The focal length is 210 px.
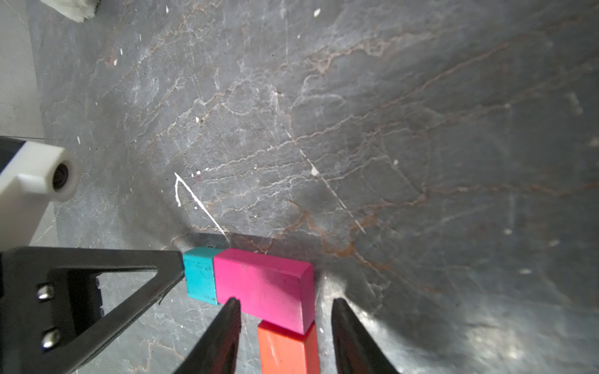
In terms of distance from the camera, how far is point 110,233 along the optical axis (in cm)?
23.7

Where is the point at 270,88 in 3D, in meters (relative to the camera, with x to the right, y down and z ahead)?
(-0.011, -0.051, 0.115)

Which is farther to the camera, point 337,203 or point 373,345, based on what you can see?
point 337,203

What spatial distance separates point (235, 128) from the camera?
0.13m

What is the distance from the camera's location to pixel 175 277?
13.9 cm

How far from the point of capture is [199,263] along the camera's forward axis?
135mm

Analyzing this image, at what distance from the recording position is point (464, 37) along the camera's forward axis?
0.243 feet

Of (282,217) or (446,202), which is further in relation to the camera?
(282,217)

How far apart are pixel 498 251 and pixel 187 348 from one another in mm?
221

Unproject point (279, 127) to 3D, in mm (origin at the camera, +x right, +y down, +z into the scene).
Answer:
(-6, -31, 115)

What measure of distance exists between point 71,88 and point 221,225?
284 mm

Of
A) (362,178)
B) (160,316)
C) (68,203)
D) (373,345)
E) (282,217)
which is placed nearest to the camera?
(373,345)

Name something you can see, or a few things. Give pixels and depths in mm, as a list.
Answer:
- teal block (200, 275): 135 mm
- magenta block (262, 285): 110 mm
- red block (288, 349): 105 mm

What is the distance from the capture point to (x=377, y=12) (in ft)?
0.28

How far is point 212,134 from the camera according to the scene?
141mm

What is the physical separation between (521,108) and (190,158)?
6.81 inches

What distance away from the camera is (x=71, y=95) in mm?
259

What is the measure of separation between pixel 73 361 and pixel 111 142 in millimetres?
186
